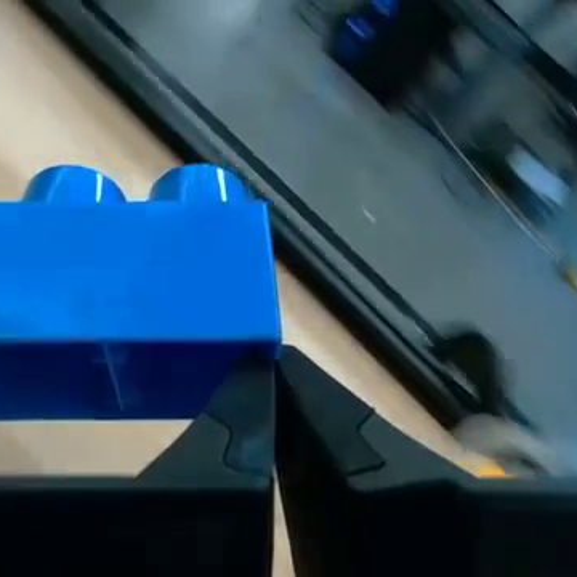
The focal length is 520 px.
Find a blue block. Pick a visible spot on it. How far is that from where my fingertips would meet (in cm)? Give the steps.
Where the fingertips would meet: pixel (271, 378), depth ≈ 10.9 cm
Blue block: pixel (106, 310), depth ≈ 9.7 cm
Forward = object depth - fingertip depth = 9.7 - 10.9 = -1.2 cm
Right of the fingertips ≈ -3.2 cm
Down from the fingertips ≈ -1.5 cm
Distance = sqrt(forward^2 + right^2 + down^2) = sqrt((-1.2)^2 + (-3.2)^2 + (-1.5)^2) = 3.7 cm
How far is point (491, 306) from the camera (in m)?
2.10
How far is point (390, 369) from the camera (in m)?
0.34
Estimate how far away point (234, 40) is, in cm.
230.8
